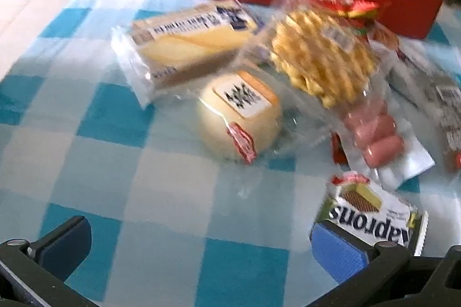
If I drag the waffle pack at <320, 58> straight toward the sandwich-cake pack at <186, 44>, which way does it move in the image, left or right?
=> left
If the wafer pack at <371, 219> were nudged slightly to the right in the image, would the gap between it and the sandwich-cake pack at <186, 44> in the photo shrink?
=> no
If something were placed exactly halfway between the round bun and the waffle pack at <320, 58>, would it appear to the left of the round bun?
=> no
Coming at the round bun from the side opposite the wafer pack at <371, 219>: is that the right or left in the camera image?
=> left
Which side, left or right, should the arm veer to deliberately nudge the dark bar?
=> right
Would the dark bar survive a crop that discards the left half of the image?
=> yes
